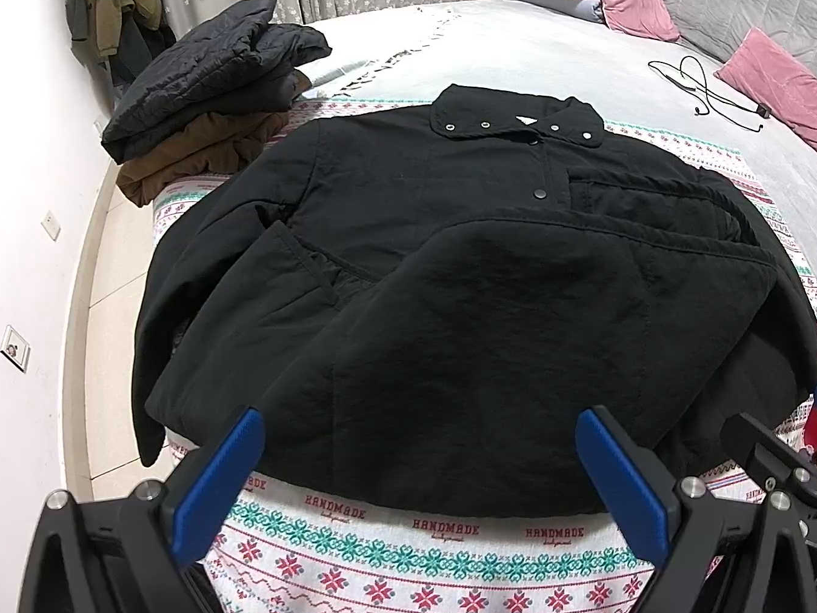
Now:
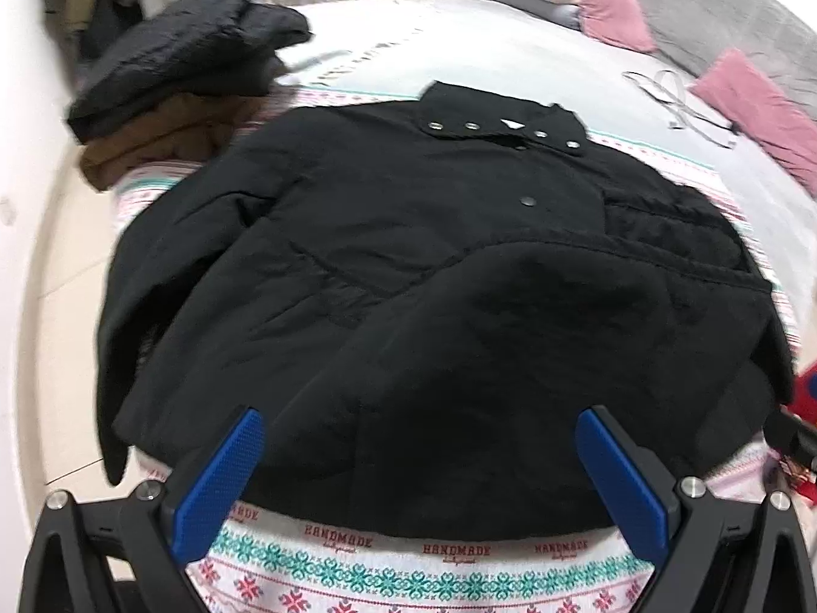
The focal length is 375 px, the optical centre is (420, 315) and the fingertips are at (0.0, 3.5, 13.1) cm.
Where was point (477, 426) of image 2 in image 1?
[441, 397]
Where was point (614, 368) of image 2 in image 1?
[574, 340]
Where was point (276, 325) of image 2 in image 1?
[283, 314]
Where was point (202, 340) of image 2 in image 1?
[219, 329]
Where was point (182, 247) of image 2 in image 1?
[206, 251]
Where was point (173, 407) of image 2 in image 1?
[193, 386]
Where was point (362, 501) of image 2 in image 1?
[344, 469]
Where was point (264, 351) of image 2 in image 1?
[271, 335]
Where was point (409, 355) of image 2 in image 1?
[372, 329]
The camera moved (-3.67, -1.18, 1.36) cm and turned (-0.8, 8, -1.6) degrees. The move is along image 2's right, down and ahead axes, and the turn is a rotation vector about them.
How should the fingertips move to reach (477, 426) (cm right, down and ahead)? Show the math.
In image 1: (441, 397)
Lens distortion: small
Without the rotation = (441, 397) rotated by (0.8, -8, 1.6) degrees = (386, 392)
Disparity in x = 386 - 477 = -91 px
Pixels from centre = 386 - 420 = -34 px
Depth = (focal length * move right - pixels from centre * move ahead) / disparity = (375 * (-3.67) - (-34) * 1.36) / (-91) = (-1376.25 - (-46.24)) / (-91) = -1330.01 / (-91) = 14.6 cm
Right of the camera ~ 2.3 cm
Down from the camera ~ 4.5 cm
Offset = (right, down, depth) - fingertips = (2.3, 4.5, 14.6) - (0.0, 3.5, 13.1) = (2.3, 1.0, 1.5) cm
Is that point where the fingertips would close? maybe
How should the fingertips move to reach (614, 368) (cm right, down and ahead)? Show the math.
In image 1: (574, 340)
Lens distortion: too large to triangulate
Depth ~ 13.8 cm
Right of the camera ~ 8.0 cm
Down from the camera ~ 2.2 cm
Offset = (right, down, depth) - fingertips = (8.0, 2.2, 13.8) - (0.0, 3.5, 13.1) = (8.0, -1.3, 0.7) cm
Is that point where the fingertips would close? no
